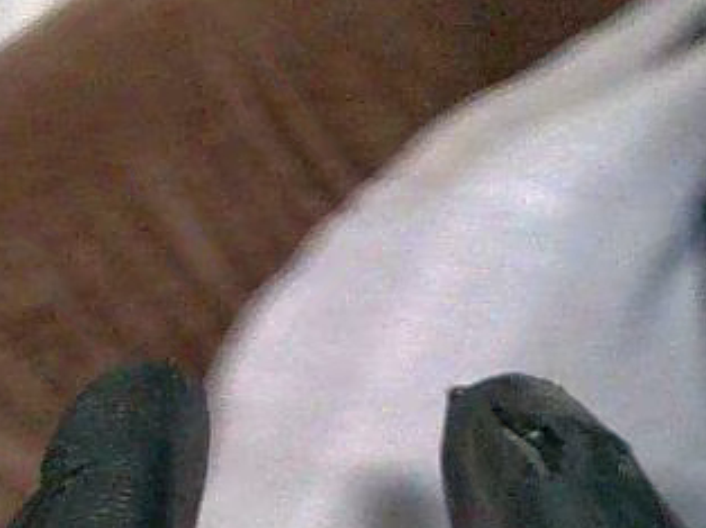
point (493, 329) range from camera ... 0.14 m.
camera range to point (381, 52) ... 0.58 m.
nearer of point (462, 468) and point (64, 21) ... Point (462, 468).
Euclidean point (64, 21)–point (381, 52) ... 0.23 m.
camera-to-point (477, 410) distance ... 0.09 m.
